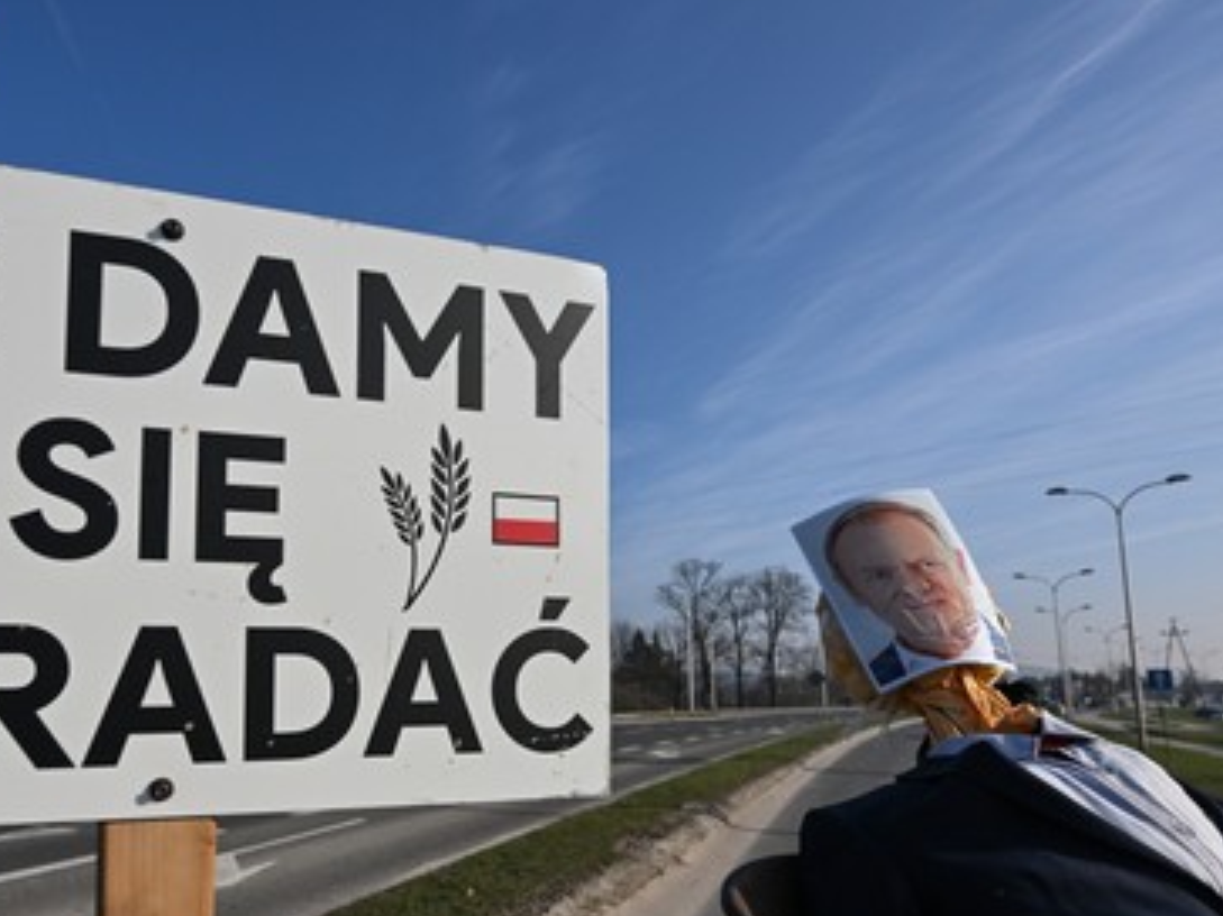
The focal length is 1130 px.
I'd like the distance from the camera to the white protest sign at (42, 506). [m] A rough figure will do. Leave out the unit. 1.2
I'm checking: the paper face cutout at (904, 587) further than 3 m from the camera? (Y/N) N.
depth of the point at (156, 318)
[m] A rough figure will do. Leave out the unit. 1.3
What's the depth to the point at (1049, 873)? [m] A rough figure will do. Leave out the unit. 1.0
